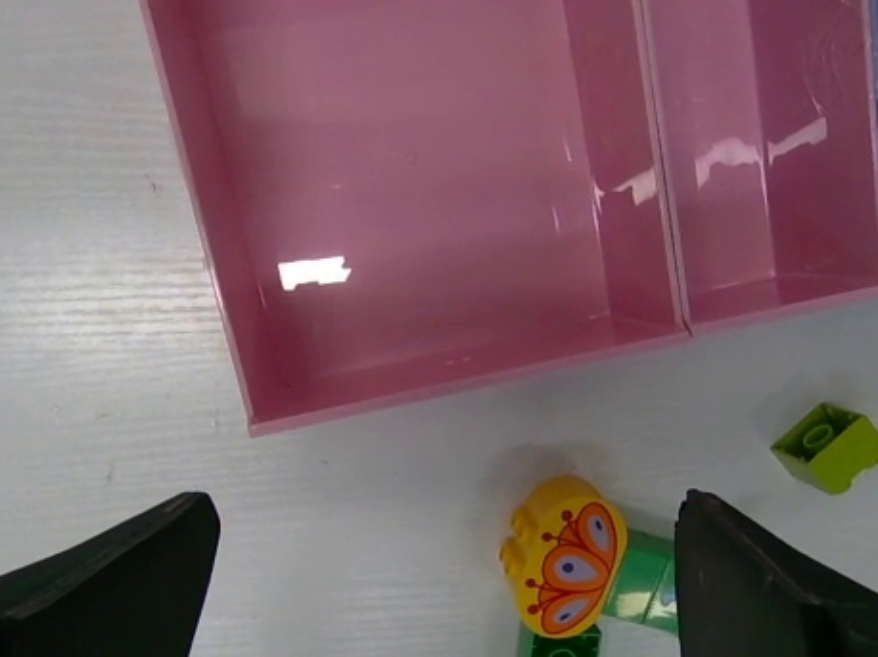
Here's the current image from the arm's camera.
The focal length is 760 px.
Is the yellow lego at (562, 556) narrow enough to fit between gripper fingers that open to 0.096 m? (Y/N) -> Y
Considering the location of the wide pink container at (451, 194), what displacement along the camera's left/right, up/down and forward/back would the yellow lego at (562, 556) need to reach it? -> 0.045 m to the left, 0.147 m up and 0.004 m back
